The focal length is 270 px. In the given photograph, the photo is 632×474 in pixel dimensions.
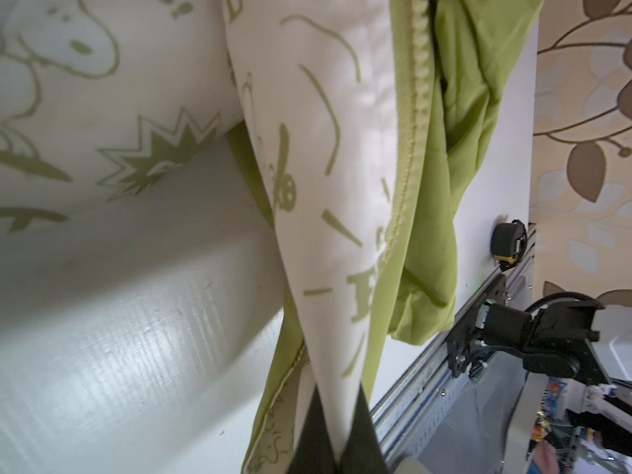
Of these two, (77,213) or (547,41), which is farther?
(547,41)

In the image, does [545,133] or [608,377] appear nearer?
[608,377]

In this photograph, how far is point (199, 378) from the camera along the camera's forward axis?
16.1 cm

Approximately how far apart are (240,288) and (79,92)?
0.11 meters

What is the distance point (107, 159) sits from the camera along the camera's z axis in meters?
0.10

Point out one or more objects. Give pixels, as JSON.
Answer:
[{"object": "zipper teeth", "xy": [420, 103]}]

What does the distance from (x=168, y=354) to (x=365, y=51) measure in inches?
6.38

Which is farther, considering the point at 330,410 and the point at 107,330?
the point at 107,330

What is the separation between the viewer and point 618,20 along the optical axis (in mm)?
390

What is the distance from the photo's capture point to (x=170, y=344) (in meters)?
0.15

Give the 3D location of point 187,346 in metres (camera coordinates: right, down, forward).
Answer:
(-0.071, 0.058, 0.155)

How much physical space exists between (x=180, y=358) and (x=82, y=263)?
0.07 metres

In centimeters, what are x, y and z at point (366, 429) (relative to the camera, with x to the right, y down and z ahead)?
(1.3, 4.5, 6.5)

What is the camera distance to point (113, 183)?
0.378 feet

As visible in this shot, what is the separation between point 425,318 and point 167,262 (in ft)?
0.52

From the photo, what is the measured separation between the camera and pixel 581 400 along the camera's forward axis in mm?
933

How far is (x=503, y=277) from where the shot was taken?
0.44 metres

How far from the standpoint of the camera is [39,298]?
0.12 metres
